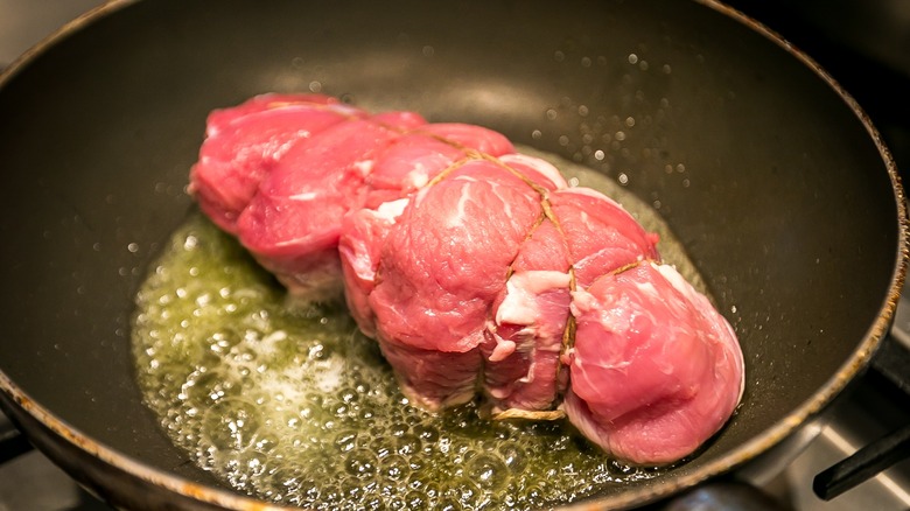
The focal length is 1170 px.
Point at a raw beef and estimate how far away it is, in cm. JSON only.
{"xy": [475, 272], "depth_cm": 33.7}
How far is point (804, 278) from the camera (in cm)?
36.3
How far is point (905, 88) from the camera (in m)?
0.39
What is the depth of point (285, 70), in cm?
43.9
